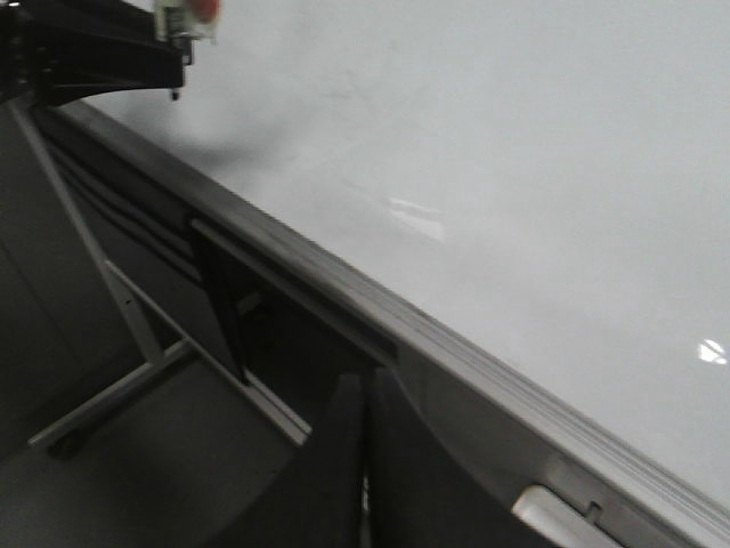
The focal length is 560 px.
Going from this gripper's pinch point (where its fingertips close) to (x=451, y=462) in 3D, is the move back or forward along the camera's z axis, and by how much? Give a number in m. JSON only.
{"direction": "back", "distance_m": 0.038}

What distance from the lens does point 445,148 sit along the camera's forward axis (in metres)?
0.305

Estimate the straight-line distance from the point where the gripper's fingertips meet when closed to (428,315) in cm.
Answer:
18.3

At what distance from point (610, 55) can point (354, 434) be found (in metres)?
0.237

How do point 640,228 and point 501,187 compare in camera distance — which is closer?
point 640,228

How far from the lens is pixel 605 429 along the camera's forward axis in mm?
246

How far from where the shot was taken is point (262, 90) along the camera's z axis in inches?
15.13

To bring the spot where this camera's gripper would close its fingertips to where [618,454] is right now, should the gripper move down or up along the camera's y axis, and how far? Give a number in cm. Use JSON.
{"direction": "down", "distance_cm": 5.0}

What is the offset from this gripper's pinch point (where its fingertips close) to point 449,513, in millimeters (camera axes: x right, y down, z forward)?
(9, -2, -51)

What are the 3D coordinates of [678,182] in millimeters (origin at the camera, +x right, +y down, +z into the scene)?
(131, -34, 238)

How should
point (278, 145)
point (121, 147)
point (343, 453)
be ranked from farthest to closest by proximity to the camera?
point (121, 147), point (278, 145), point (343, 453)

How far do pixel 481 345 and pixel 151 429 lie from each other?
1141 millimetres

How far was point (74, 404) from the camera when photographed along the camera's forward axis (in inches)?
48.31

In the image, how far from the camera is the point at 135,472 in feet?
3.825

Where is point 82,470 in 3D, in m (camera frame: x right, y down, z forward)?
(-0.598, 0.435, 1.174)

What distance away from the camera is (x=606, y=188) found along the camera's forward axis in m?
0.255

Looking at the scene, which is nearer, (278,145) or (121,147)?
(278,145)

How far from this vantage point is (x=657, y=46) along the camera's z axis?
246mm

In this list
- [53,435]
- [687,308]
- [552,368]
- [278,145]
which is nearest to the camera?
[687,308]

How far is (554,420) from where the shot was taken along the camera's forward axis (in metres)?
0.254

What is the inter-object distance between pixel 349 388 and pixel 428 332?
0.194 meters

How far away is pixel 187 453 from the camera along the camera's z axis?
1189mm

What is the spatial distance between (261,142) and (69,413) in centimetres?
110.0

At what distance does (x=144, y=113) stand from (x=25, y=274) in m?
0.690

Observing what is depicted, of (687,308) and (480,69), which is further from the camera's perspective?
(480,69)

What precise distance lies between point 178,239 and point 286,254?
25.1 cm

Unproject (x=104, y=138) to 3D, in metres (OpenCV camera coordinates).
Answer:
(-0.225, -0.105, 0.478)
